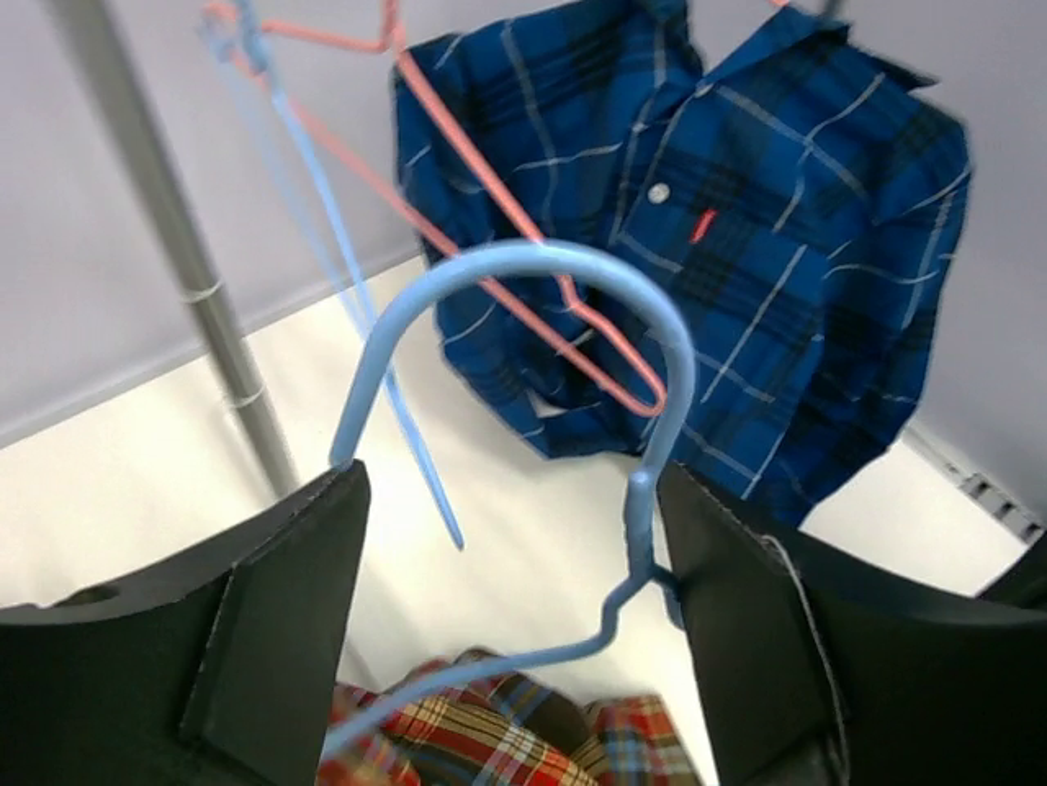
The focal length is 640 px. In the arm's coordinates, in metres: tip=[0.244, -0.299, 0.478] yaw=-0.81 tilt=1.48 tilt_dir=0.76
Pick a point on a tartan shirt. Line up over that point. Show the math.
Tartan shirt: pixel (782, 187)
Going straight down, the gripper lands at: (492, 717)
Error right in the image ≈ 0.188 m
Error up in the image ≈ 0.309 m
Image right, in the arm's axes = (cos(yaw), sin(yaw)) = (cos(-0.81), sin(-0.81)) = (0.689, -0.724)
Image up, in the arm's axes = (-sin(yaw), cos(yaw)) = (0.724, 0.689)
Move = error right × image right + error up × image up = 0.188 × (0.689, -0.724) + 0.309 × (0.724, 0.689) = (0.353, 0.077) m
Goal = tip + move = (0.244, -0.299) + (0.353, 0.077) = (0.597, -0.222) m
Length of the move = √(0.353² + 0.077²) = 0.361 m
Already lined up (within 0.02 m)? 0.361 ≥ 0.02, so no
